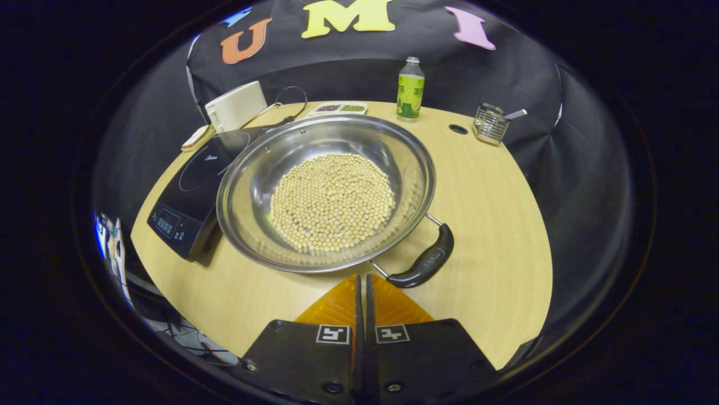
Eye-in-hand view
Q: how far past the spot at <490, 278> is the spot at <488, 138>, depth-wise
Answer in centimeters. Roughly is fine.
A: 18 cm
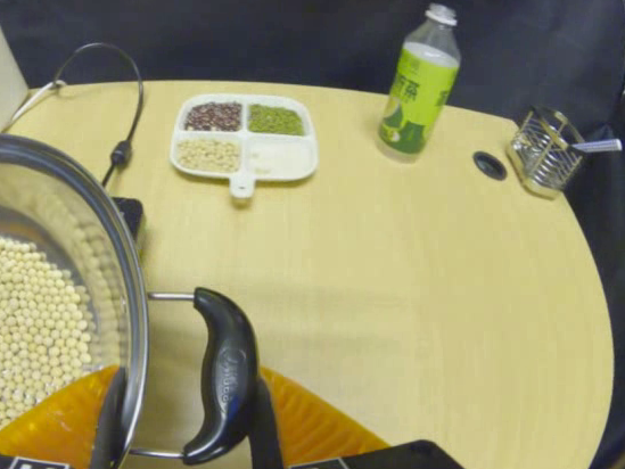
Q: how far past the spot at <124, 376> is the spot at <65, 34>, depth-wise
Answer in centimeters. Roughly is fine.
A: 32 cm
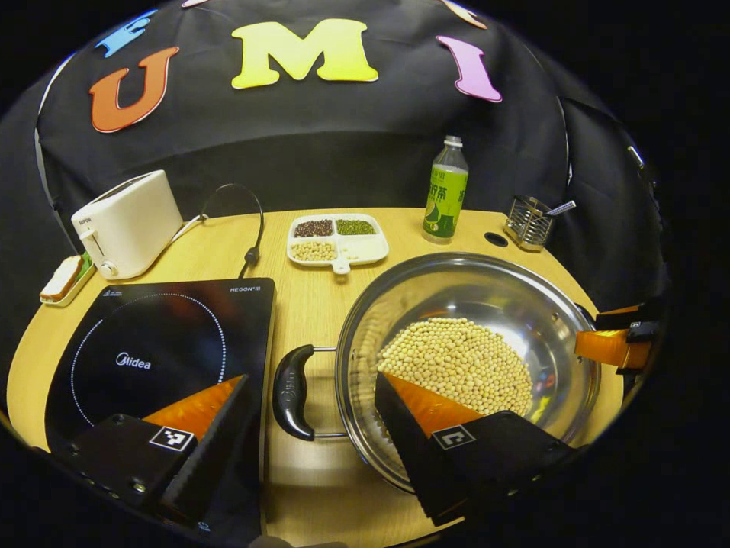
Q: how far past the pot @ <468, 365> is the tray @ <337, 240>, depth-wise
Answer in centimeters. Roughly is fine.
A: 17 cm
